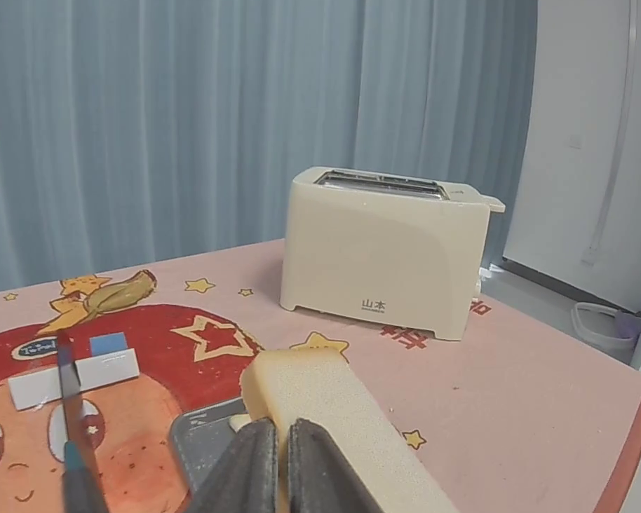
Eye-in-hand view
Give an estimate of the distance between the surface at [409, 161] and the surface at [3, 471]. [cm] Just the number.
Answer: 166.6
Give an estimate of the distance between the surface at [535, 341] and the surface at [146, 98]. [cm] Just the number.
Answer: 98.9
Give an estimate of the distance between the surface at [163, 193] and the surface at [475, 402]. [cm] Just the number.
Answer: 94.0
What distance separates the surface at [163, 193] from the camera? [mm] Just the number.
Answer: 980
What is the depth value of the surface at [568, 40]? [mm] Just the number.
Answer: 1860
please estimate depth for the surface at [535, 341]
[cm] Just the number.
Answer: 42.7
